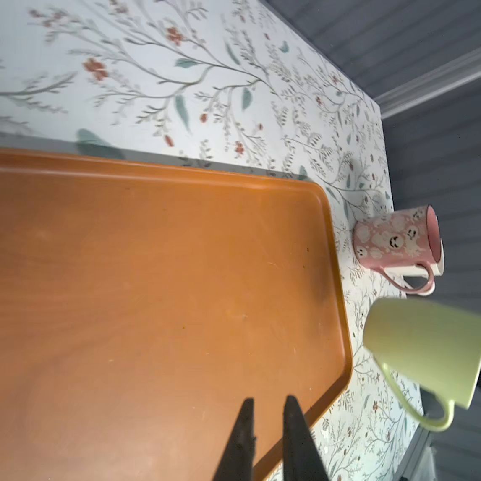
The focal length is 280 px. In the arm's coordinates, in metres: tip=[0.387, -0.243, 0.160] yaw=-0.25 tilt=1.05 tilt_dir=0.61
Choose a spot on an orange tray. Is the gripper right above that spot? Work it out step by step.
Orange tray: at (139, 291)
Spot straight below the gripper: (111, 372)
Offset right in the image ~ 0.011 m
Offset up in the image ~ 0.049 m
Image right, in the arm's axes = (cos(yaw), sin(yaw)) = (cos(-0.25), sin(-0.25)) = (0.969, -0.247)
Image up, in the arm's axes = (-sin(yaw), cos(yaw)) = (0.247, 0.969)
Move = offset right * image right + offset up * image up = 0.011 * (0.969, -0.247) + 0.049 * (0.247, 0.969) = (0.023, 0.045) m
Goal = tip + move = (0.387, -0.243) + (0.023, 0.045) = (0.410, -0.198) m
Distance to move = sqrt(0.023**2 + 0.045**2) = 0.051 m
Lined up (within 0.02 m)? 0.051 >= 0.02, so no
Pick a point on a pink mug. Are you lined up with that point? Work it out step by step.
Pink mug: at (396, 240)
Spot straight below the gripper: (111, 372)
Offset right in the image ~ 0.363 m
Offset up in the image ~ 0.146 m
Image right, in the arm's axes = (cos(yaw), sin(yaw)) = (cos(-0.25), sin(-0.25)) = (0.969, -0.247)
Image up, in the arm's axes = (-sin(yaw), cos(yaw)) = (0.247, 0.969)
Move = offset right * image right + offset up * image up = 0.363 * (0.969, -0.247) + 0.146 * (0.247, 0.969) = (0.388, 0.052) m
Goal = tip + move = (0.387, -0.243) + (0.388, 0.052) = (0.775, -0.191) m
Distance to move = sqrt(0.388**2 + 0.052**2) = 0.391 m
Lined up (within 0.02 m)? 0.391 >= 0.02, so no
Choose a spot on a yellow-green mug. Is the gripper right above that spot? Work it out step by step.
Yellow-green mug: at (424, 338)
Spot straight below the gripper: (111, 372)
Offset right in the image ~ 0.225 m
Offset up in the image ~ 0.015 m
Image right, in the arm's axes = (cos(yaw), sin(yaw)) = (cos(-0.25), sin(-0.25)) = (0.969, -0.247)
Image up, in the arm's axes = (-sin(yaw), cos(yaw)) = (0.247, 0.969)
Move = offset right * image right + offset up * image up = 0.225 * (0.969, -0.247) + 0.015 * (0.247, 0.969) = (0.222, -0.041) m
Goal = tip + move = (0.387, -0.243) + (0.222, -0.041) = (0.609, -0.284) m
Distance to move = sqrt(0.222**2 + (-0.041)**2) = 0.226 m
Lined up (within 0.02 m)? 0.226 >= 0.02, so no
